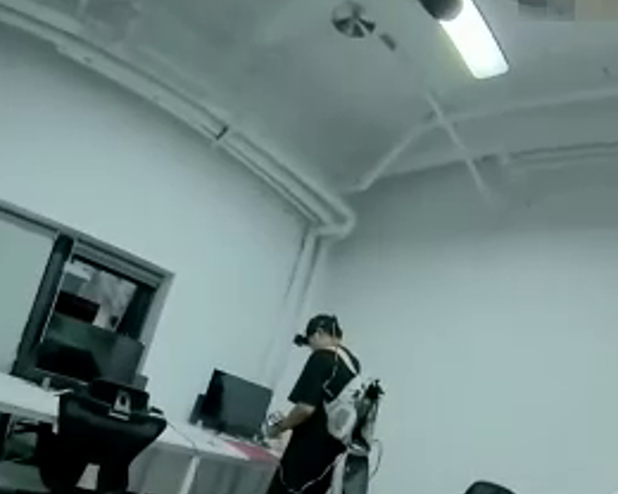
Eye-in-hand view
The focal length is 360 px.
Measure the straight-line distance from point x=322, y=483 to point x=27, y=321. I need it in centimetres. 209.5 cm.
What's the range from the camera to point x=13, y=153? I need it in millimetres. 1795 mm.
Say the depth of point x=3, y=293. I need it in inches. 67.0 in.
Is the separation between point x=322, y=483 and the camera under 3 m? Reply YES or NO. YES.
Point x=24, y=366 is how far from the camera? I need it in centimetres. 170.7 cm.
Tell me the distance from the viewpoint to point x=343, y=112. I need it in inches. 124.6 in.
